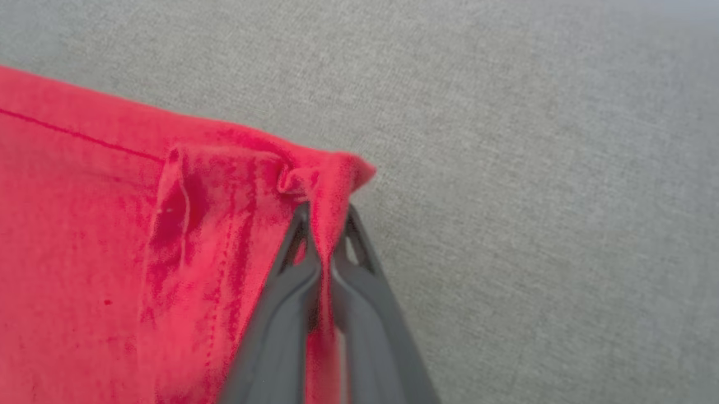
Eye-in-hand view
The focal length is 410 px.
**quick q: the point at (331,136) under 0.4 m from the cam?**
yep

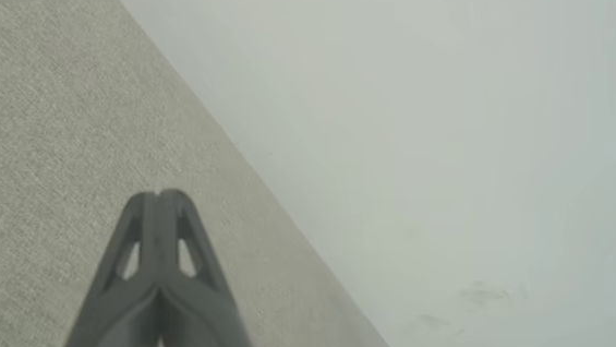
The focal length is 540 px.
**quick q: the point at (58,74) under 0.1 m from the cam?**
nope

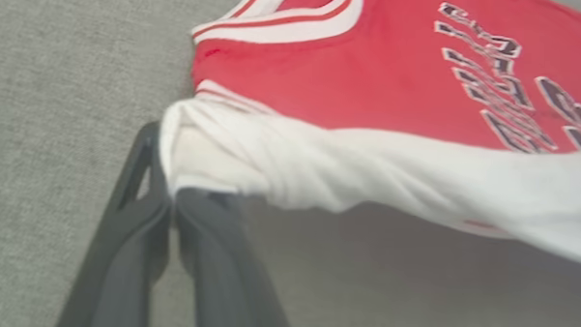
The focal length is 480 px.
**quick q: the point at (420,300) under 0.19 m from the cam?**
nope

